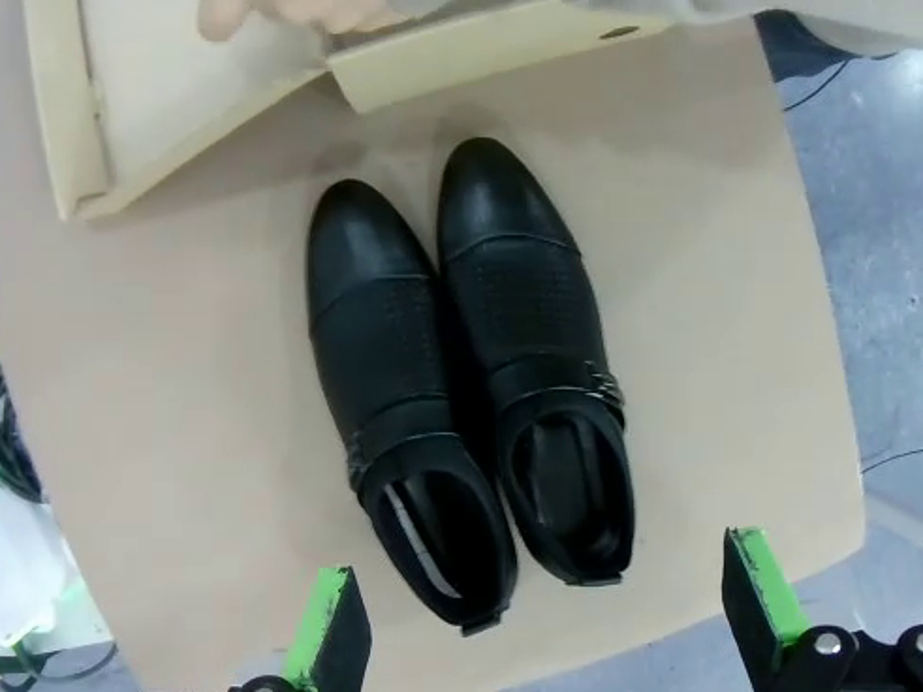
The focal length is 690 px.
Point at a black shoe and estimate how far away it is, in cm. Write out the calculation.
Location: (516, 279)
Edges: (477, 140), (602, 582)
Size in pixels = √((602 − 477)² + (582 − 140)²) = 459 px
True size ≈ 26.4 cm
Distance from the camera = focal length × true size / size in pixels = 690 × 26.4 / 459 = 39.7 cm
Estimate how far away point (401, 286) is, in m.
0.376
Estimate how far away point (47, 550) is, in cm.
47.5
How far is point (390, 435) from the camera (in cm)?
34.9
